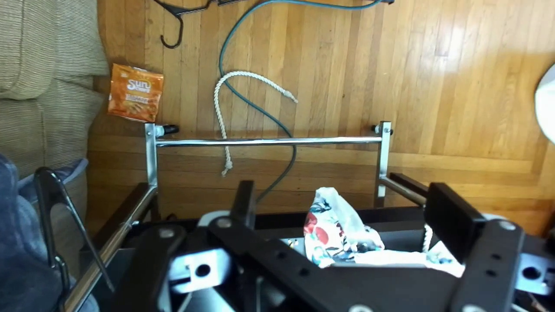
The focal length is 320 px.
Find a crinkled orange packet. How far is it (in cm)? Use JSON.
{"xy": [137, 85], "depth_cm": 94.0}
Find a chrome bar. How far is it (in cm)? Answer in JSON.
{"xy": [344, 140], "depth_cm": 101.5}
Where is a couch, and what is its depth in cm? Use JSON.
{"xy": [53, 59], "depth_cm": 61.1}
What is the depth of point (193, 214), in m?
1.049
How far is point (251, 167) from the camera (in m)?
1.057
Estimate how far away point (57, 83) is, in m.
0.695
